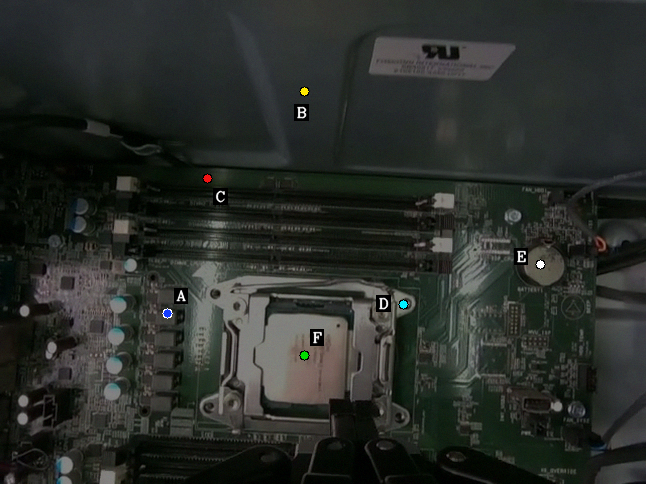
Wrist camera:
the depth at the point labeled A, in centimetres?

19 cm.

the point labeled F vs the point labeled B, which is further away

The point labeled F.

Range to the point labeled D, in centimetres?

20 cm.

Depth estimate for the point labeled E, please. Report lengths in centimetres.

19 cm.

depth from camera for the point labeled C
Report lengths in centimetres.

20 cm.

